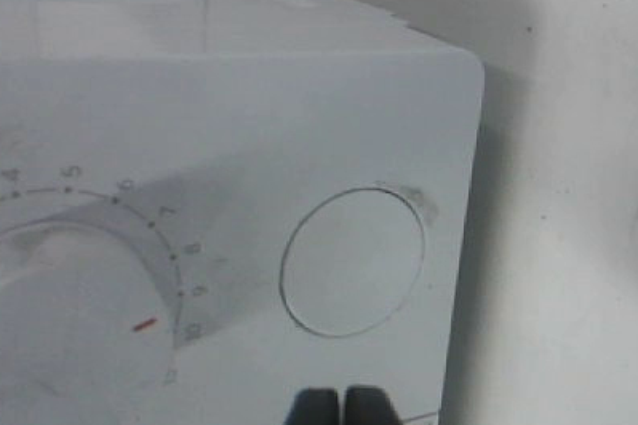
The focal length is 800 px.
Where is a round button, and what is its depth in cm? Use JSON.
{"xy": [352, 262], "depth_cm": 18.4}
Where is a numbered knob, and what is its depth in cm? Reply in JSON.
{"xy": [56, 341], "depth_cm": 14.1}
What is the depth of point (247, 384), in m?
0.18
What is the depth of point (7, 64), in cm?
13.8
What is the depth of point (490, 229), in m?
0.21
